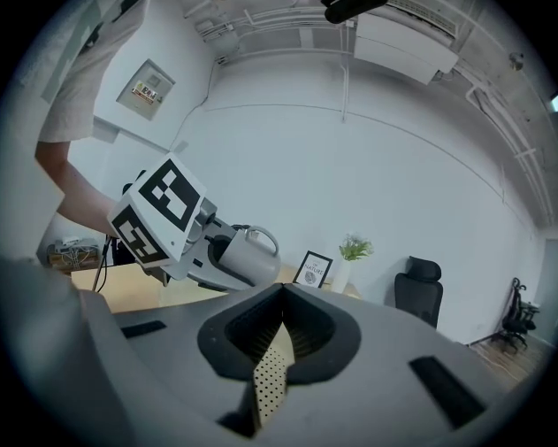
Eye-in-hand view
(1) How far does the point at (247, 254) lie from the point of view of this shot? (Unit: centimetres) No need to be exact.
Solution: 20
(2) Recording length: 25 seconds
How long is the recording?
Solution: 25 seconds
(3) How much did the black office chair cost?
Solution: The photo can't show what the chair cost.
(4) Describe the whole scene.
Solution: A grey gripper fills the bottom of a fisheye view, and a person's arm is at the left next to a device with black-and-white square markers. Behind them are a light wooden table, a framed picture and a white vase of white flowers with green leaves. Black office chairs stand to the right, against white walls under a ceiling with exposed pipes.
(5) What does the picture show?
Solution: A fisheye view of a white-walled room, with a grey gripper in front and a person's arm beside a device covered in black-and-white markers.
